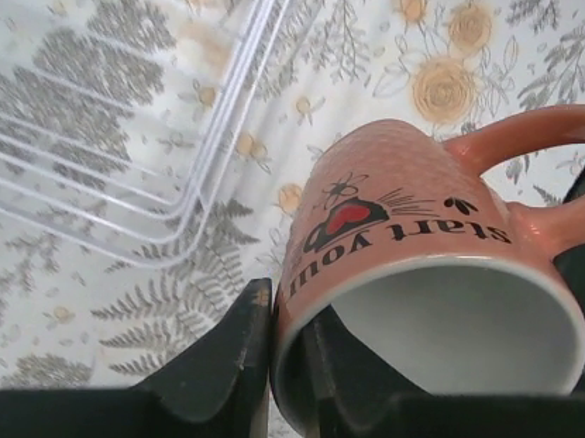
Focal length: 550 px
Is the spot at (530, 237) nearer the camera than the spot at (202, 290) is? Yes.
How far does the spot at (145, 314) lie from the point of view of this shot in m? Answer in a sentence. It's roughly 0.349 m from the lens.
What is the distance between the camera and the spot at (357, 33) in m? Answer in a sentence. The depth is 0.339 m.
